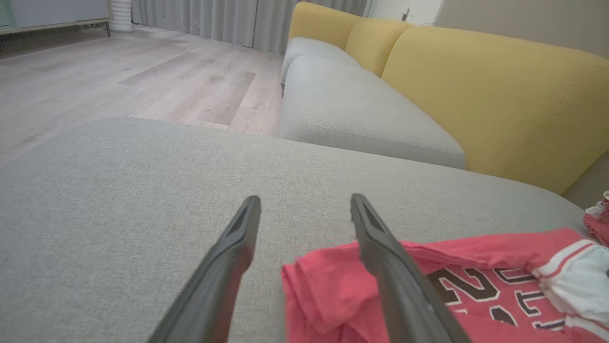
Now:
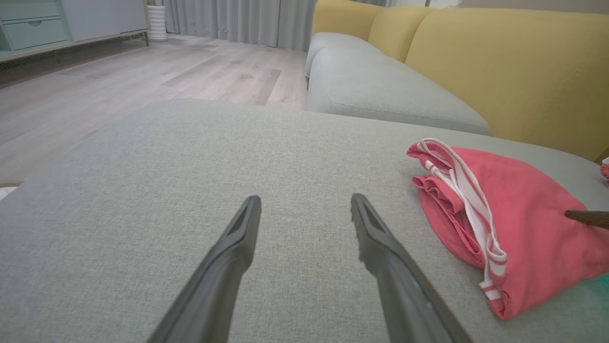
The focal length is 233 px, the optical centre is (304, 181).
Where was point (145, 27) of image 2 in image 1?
[107, 16]
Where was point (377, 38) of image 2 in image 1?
[354, 48]
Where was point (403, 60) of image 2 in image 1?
[380, 74]
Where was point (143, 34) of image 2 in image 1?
[105, 23]
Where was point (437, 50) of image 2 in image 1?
[414, 68]
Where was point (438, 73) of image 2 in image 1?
[414, 91]
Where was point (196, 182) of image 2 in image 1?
[106, 277]
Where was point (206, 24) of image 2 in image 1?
[177, 17]
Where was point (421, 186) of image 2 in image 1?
hidden
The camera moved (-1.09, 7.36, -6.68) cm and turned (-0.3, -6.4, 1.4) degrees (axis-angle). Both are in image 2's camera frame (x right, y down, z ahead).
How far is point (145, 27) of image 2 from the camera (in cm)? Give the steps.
Same point in image 1: (107, 16)
Lens distortion: too large to triangulate
Depth ≈ 242.6 cm
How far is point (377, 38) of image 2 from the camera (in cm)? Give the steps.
Same point in image 1: (354, 48)
Lens distortion: small
With the camera's turn undone = (354, 48) rotated by (0.3, 6.4, -1.4) degrees = (379, 41)
Parallax in y = 41 - 38 = 3 px, too small to triangulate
Depth ≈ 214.8 cm
